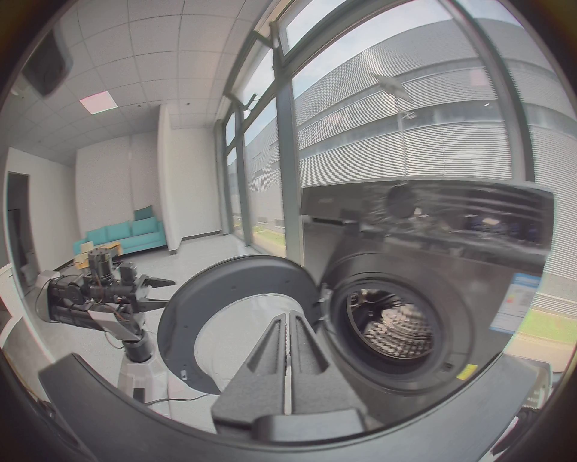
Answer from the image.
> Please tell me the depth of pixel x=210, y=206 as seen from the camera. (in cm) Digits only.
378.4
> When you look at this photo, can you tell me which of the two, pixel x=212, y=269 or pixel x=279, y=285, is positioned farther away from the camera that took it?
pixel x=279, y=285
> How far is pixel x=263, y=101 from me, looking through this camera, in cm? Digits only.
156.2
